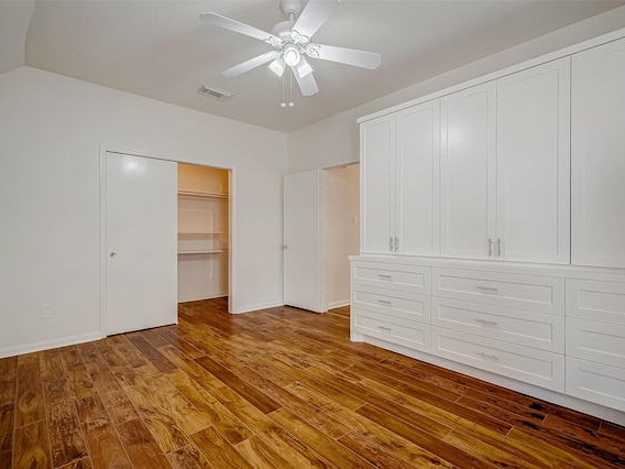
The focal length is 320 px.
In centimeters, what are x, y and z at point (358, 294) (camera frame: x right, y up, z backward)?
(48, -63, -331)

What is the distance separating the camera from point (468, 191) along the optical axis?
8.36 ft

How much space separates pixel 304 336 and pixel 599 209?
9.10ft

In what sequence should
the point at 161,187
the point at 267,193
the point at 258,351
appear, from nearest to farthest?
the point at 258,351, the point at 161,187, the point at 267,193

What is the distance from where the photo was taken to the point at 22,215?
3.09 m

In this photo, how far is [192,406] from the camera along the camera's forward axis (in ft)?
6.94

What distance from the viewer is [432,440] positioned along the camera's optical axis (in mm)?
1729

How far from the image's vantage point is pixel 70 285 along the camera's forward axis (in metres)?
3.35

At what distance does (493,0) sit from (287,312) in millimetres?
4054

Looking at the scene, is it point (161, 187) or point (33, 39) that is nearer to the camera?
point (33, 39)

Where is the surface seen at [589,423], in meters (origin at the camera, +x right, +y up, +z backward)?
(1.67, -1.14, -1.87)

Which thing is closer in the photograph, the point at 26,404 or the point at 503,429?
the point at 503,429

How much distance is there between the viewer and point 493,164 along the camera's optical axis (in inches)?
94.6

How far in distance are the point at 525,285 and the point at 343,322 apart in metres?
2.31

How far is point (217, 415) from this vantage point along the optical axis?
79.0 inches

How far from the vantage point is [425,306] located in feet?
8.97

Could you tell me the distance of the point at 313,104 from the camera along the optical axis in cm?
400

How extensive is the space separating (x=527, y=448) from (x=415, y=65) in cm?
311

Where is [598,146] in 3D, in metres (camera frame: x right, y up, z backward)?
(1.78, 0.55, -1.93)

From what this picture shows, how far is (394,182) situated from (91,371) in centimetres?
314

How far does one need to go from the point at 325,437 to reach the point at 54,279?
3141 mm

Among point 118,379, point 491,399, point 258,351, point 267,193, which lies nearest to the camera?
point 491,399

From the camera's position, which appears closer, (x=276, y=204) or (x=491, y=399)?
(x=491, y=399)
